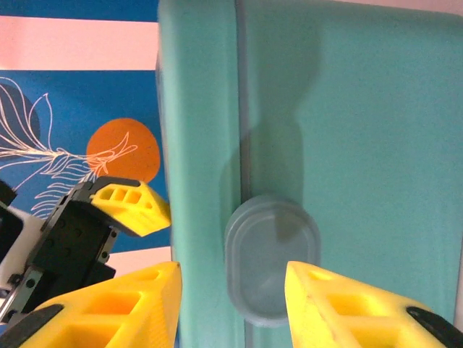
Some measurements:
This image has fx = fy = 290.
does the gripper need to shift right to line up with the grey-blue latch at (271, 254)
yes
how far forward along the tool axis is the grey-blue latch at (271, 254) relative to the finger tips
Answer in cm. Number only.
1.0
